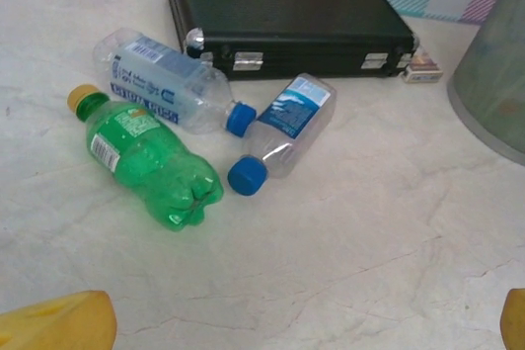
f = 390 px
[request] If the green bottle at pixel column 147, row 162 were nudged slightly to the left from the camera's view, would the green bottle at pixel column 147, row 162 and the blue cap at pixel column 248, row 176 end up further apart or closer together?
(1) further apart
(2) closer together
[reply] (1) further apart
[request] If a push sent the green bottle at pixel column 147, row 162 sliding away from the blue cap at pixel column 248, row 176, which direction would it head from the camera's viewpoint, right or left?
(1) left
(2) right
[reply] (1) left
